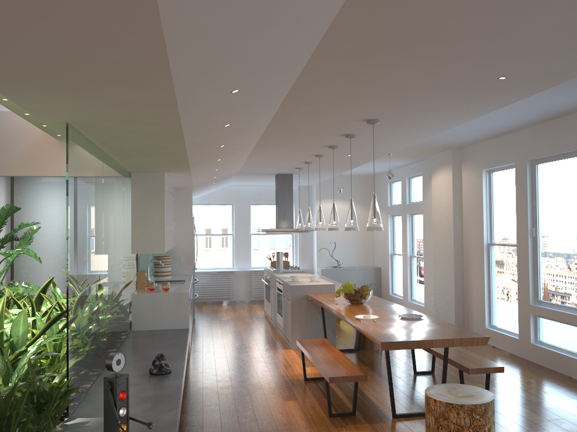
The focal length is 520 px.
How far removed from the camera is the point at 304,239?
38.3ft

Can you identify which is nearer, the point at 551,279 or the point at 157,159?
the point at 157,159

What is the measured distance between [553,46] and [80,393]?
3696 mm

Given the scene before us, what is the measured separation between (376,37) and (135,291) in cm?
482

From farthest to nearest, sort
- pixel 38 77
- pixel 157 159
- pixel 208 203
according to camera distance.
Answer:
pixel 208 203 > pixel 157 159 > pixel 38 77

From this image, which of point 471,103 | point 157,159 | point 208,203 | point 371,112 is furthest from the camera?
point 208,203

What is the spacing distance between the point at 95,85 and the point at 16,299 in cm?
343

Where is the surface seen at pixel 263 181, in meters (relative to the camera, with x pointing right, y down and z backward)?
(-0.49, -0.69, -10.41)

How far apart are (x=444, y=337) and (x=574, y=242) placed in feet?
7.69

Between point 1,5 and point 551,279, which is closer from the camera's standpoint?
point 1,5

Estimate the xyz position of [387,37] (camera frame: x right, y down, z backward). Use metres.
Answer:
(0.50, -0.91, -2.63)

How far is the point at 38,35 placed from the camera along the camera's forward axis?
188cm

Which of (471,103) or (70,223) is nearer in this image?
(70,223)

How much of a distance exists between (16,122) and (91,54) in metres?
5.26

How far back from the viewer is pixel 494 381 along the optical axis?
5236 millimetres

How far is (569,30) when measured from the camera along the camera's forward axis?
2.57 metres

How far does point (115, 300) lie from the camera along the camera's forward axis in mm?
5118

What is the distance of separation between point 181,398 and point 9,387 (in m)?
1.27

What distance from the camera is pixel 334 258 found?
11.1 m

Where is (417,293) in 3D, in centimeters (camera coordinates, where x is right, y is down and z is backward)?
(232, 140, -939)

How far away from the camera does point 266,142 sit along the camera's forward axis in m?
5.79

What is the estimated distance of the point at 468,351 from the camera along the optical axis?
4877 mm

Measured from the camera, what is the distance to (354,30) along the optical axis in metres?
2.55
